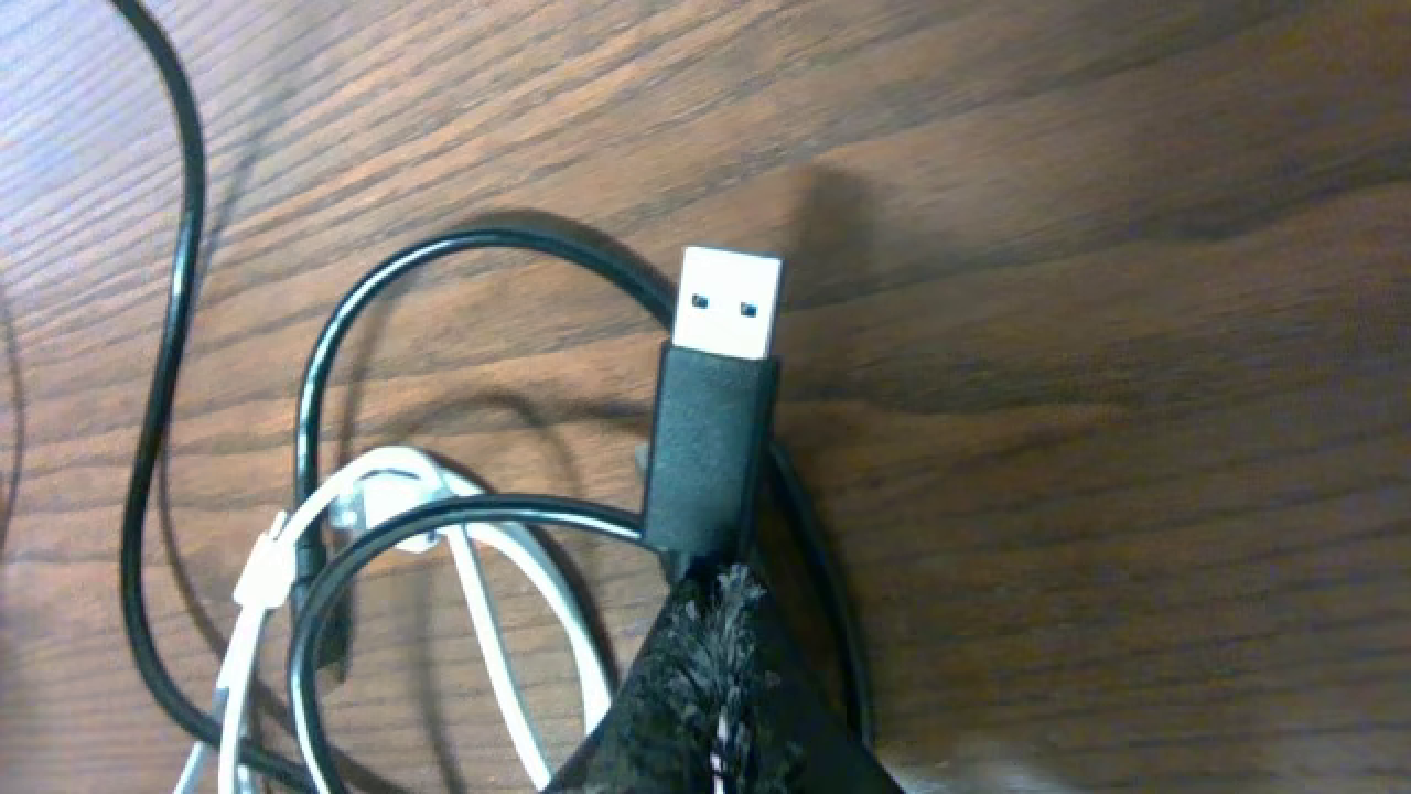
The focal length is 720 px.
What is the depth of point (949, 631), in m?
0.102
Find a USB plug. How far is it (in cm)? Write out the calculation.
Pixel: (717, 382)
Opposite edges: (692, 559), (736, 252)
Size in the image = sqrt((736 - 692)^2 + (559 - 252)^2) = 310 px
Real size: about 3.9 cm
Distance from the camera = focal length * real size / size in the image = 720 * 3.9 / 310 = 9.1 cm
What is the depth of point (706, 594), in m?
0.089
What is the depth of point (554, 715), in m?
0.129
